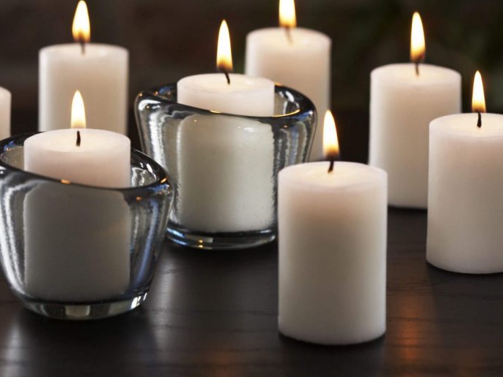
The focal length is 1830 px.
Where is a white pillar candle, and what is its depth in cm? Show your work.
Pixel: (331, 251)
Edge pixels: (329, 119), (331, 343)
Size in the image = √((331 - 329)² + (343 - 119)²) = 224 px
Physical size ≈ 8.2 cm
Distance from the camera = focal length × physical size / size in the image = 1830 × 8.2 / 224 = 67.0 cm
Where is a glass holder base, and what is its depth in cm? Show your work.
Pixel: (84, 308)
Edge pixels: (28, 308), (145, 298)
Size in the image = √((145 - 28)² + (308 - 298)²) = 117 px
Physical size ≈ 4.4 cm
Distance from the camera = focal length × physical size / size in the image = 1830 × 4.4 / 117 = 68.8 cm
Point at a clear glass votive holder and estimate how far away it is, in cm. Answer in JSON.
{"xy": [75, 234], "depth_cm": 67.8}
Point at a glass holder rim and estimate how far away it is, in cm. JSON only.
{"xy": [135, 155], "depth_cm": 72.7}
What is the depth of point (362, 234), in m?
0.673
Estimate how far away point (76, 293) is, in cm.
68.5
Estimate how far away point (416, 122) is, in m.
0.864
